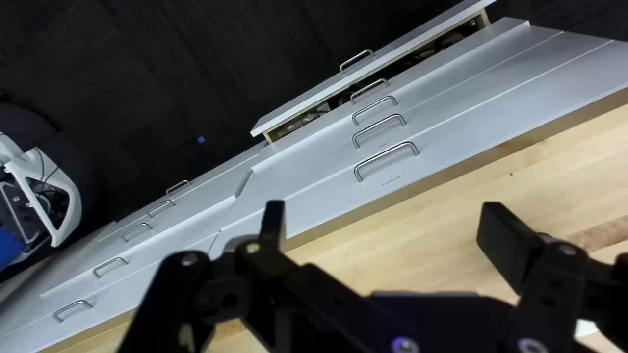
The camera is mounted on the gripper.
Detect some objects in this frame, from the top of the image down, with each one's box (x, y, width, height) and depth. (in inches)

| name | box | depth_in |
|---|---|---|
| white drawer cabinet | [254, 18, 306, 151] | 32.6 |
| white drawer cabinet | [229, 25, 380, 198] | 28.6 |
| white drawer cabinet | [286, 42, 342, 196] | 19.2 |
| white drawer cabinet | [46, 143, 219, 150] | 41.6 |
| white drawer cabinet | [40, 200, 193, 102] | 36.5 |
| white drawer cabinet | [0, 214, 224, 138] | 35.1 |

